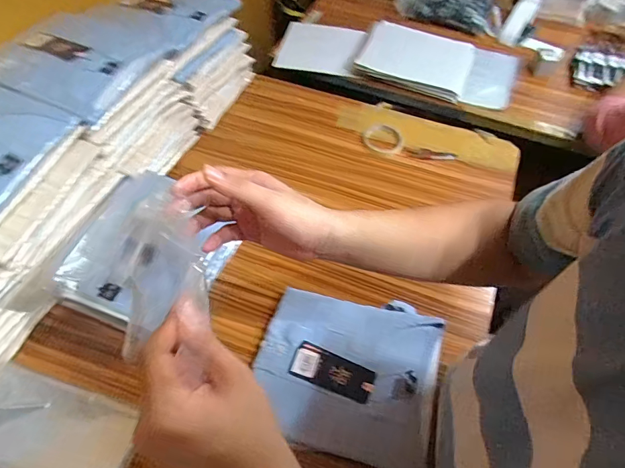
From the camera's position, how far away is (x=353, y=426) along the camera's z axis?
1.809ft

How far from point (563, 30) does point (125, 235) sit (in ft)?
4.119

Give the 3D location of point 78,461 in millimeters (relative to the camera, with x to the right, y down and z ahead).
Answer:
(-301, 293, 557)

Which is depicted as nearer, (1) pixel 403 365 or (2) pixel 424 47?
(1) pixel 403 365

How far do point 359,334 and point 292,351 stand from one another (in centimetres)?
10.3

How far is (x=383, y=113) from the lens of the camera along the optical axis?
2.968 feet

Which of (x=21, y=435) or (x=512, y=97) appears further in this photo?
(x=512, y=97)

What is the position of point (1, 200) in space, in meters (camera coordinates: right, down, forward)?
(-0.394, -0.044, 0.540)

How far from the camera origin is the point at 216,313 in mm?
667

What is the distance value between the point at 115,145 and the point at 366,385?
54.6cm

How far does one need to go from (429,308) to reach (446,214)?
0.907 ft

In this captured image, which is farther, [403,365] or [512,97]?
[512,97]

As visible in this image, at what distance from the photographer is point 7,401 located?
0.587 metres

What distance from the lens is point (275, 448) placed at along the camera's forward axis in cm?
29.5

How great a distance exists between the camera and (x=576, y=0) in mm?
1074

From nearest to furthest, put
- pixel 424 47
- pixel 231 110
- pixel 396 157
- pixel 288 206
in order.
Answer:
pixel 288 206 → pixel 396 157 → pixel 231 110 → pixel 424 47

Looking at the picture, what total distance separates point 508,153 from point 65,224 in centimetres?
83.8

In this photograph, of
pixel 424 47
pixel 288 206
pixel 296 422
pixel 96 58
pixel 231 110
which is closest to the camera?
pixel 288 206

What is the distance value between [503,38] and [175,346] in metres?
1.216

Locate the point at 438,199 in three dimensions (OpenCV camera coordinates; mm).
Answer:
(247, -68, 773)

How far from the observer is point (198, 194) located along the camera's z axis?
408 millimetres

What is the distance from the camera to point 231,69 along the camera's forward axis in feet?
2.974

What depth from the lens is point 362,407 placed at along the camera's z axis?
559 mm
